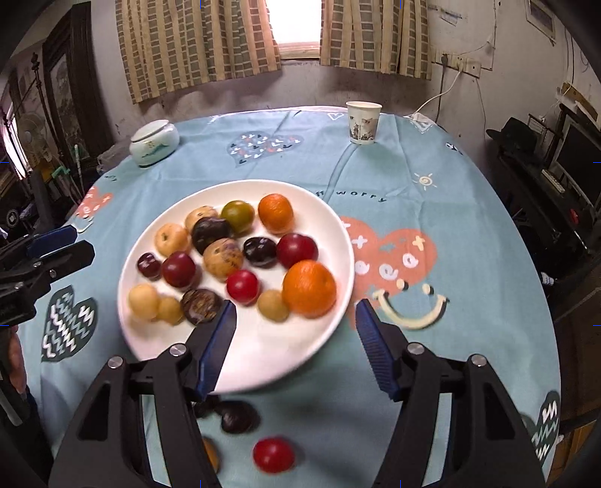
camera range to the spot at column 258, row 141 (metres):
0.462
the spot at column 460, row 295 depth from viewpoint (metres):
0.193
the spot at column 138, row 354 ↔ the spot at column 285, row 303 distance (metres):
0.143
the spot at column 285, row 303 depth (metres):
0.190
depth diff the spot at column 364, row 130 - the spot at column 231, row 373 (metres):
0.238
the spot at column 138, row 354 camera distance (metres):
0.150
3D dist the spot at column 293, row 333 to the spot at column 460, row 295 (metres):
0.175
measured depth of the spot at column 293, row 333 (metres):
0.189
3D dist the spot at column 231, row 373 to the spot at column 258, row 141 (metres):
0.448
